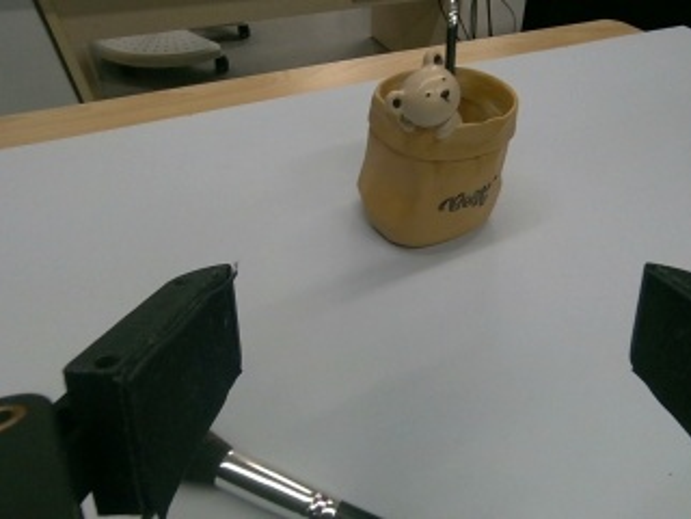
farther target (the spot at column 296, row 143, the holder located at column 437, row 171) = spot at column 296, row 143
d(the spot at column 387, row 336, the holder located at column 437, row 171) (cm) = 8.6
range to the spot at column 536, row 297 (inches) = 9.6
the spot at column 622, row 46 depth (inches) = 19.6
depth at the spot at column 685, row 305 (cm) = 7.5
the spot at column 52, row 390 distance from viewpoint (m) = 0.213
